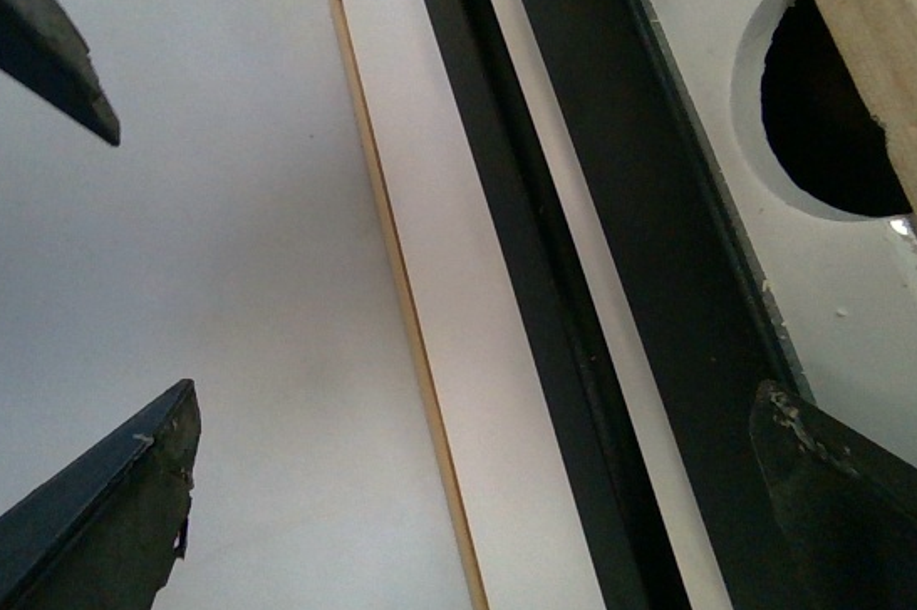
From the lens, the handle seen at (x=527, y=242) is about 113 millimetres away.
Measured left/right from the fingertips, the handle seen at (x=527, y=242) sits 12 millimetres right.
